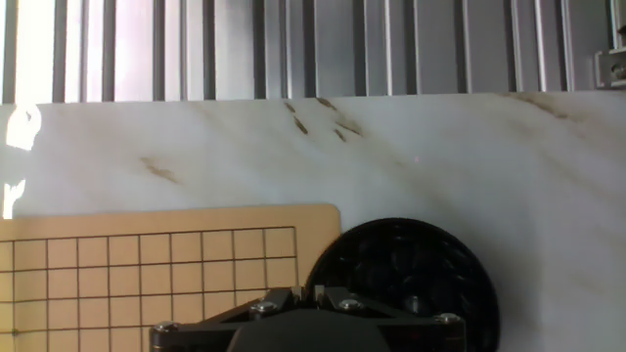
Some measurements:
The distance from the camera to the point at (227, 39) is 35 cm.
A straight line from the point at (438, 22) to the point at (298, 272) would be 22 cm long.
The point at (469, 118) sits 34 cm from the camera.
